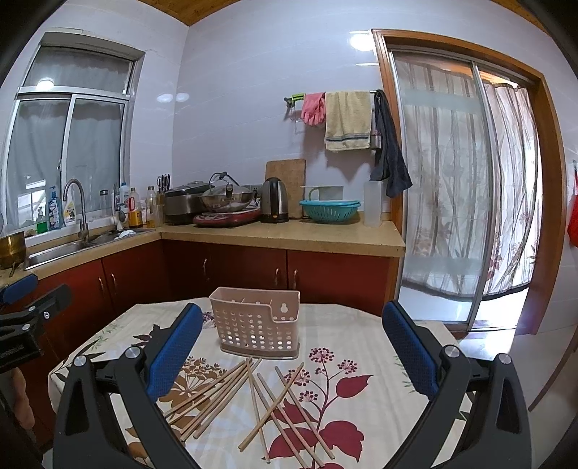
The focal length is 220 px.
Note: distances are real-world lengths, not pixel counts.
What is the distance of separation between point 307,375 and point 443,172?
4.672ft

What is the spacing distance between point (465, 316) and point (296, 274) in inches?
55.29

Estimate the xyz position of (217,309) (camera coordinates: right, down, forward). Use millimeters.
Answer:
(-154, 137, 428)

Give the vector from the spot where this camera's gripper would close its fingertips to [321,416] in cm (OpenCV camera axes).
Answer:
(4.9, 25.3, 15.5)

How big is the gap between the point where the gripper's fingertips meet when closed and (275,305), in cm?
35.4

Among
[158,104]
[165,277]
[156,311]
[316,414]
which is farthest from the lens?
[158,104]

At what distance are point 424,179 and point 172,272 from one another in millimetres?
1607

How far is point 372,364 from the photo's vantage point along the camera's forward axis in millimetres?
400

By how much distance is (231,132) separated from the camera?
136.1 cm

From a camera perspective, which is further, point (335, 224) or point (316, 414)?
point (335, 224)

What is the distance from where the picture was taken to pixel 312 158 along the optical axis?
1.219m

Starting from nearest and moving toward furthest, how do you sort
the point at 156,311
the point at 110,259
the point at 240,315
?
the point at 240,315, the point at 156,311, the point at 110,259

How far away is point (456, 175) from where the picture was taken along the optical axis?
1108 mm

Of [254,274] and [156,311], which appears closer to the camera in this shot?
[156,311]

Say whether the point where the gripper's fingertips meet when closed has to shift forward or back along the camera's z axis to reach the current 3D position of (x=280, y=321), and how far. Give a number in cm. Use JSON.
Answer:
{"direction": "forward", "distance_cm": 28.4}

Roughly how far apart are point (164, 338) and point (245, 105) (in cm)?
157.6

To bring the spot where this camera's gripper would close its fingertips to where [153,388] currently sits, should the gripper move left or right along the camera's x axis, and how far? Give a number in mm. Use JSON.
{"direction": "left", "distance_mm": 51}

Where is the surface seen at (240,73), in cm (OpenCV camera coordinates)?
(-36.9, -124.4, 123.1)

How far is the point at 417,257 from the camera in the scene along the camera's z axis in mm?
1321

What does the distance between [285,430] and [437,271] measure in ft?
4.736

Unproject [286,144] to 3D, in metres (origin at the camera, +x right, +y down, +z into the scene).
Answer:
(-0.031, -0.603, 1.252)

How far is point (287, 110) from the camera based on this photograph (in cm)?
119.6

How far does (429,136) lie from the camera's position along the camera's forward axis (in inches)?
44.36

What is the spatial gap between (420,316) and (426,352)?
1655mm

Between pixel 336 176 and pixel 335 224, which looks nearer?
pixel 335 224

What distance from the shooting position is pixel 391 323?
0.328 feet

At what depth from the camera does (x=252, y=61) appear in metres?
1.181
